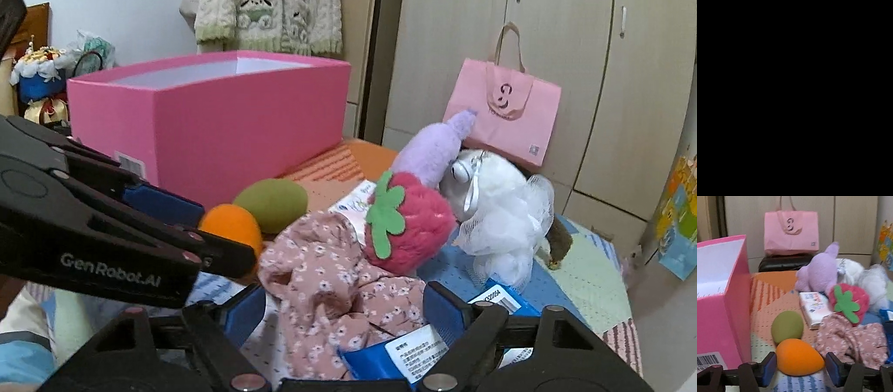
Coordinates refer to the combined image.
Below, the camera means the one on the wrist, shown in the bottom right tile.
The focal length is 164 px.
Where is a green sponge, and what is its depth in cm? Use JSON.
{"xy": [787, 326], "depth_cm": 19.1}
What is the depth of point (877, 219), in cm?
96.3
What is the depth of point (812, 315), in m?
0.232
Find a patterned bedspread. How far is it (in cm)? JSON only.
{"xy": [763, 313], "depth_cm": 27.0}
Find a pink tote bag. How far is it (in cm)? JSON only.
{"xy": [791, 233], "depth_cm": 84.1}
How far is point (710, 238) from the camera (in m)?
0.949
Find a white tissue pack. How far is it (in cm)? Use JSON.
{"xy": [815, 307], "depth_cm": 24.9}
